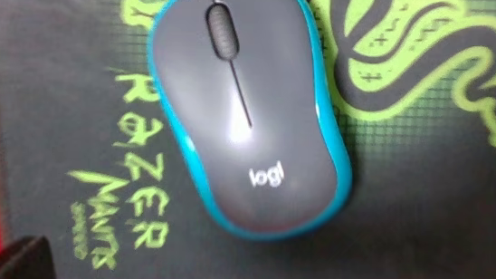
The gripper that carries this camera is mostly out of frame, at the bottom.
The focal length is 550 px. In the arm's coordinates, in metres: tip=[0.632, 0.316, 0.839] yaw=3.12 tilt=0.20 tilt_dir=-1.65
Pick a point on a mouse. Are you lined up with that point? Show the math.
Mouse: pixel (237, 63)
Where the gripper would land: (266, 191)
Gap right in the picture ≈ -0.009 m
Gap up in the picture ≈ 0.042 m
Picture right, in the arm's axes = (cos(yaw), sin(yaw)) = (cos(3.12), sin(3.12)) = (-1.000, 0.022)
Picture up, in the arm's axes = (-sin(yaw), cos(yaw)) = (-0.022, -1.000)
Move = gap right × picture right + gap up × picture up = -0.009 × (-1.000, 0.022) + 0.042 × (-0.022, -1.000) = (0.008, -0.042) m
New position = tip + move = (0.632, 0.316) + (0.008, -0.042) = (0.640, 0.274) m
Length of the move = √(0.008² + (-0.042)²) = 0.043 m
Lined up (within 0.02 m)? 0.043 ≥ 0.02, so no
